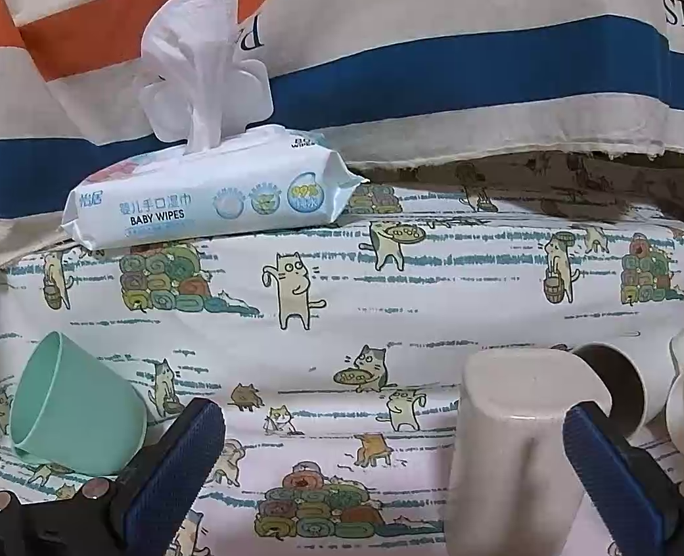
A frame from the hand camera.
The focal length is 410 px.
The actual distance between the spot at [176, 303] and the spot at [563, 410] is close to 24.9 centimeters.
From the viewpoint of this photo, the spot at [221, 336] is 27.3 centimeters away.
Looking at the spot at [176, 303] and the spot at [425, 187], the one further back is the spot at [425, 187].
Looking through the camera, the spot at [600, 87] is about 22.7 centimeters away.
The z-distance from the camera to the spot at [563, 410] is 13.4 centimeters.
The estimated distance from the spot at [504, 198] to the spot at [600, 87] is 15.5 centimeters.
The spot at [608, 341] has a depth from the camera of 23.4 centimeters.
